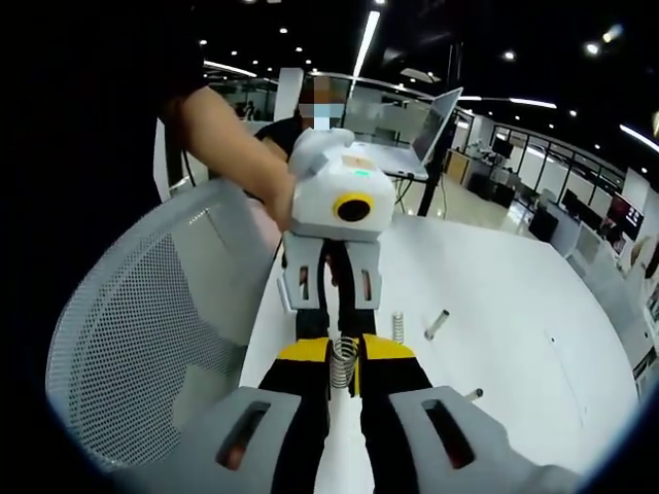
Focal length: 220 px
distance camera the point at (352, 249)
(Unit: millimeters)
182
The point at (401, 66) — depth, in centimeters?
397.7
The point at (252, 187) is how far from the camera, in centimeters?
22.4
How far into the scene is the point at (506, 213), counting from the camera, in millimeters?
3850
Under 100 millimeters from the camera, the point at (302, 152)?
no
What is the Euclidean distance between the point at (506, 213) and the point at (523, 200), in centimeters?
121.5
